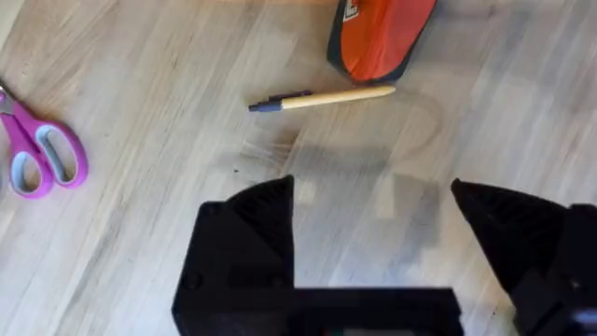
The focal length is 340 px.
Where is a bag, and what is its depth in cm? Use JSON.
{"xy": [382, 37], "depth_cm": 27.2}
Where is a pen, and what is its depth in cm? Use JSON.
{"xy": [321, 98], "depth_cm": 33.6}
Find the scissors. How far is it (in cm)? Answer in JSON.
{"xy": [42, 153], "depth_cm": 34.3}
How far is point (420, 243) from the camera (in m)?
0.335
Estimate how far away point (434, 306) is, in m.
0.091
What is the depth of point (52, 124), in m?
0.341
